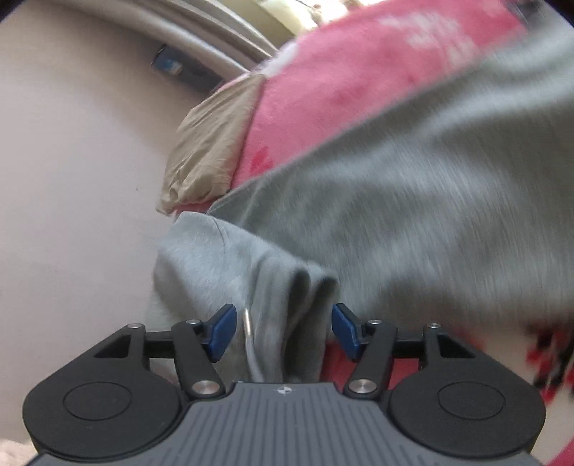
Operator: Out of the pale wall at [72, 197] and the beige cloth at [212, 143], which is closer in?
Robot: the beige cloth
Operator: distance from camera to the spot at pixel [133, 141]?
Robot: 1135 mm
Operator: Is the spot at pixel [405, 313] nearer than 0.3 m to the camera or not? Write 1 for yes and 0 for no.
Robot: 1
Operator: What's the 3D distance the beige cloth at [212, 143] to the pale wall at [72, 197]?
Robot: 1009 mm
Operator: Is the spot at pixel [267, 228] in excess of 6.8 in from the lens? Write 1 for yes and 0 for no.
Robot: 1
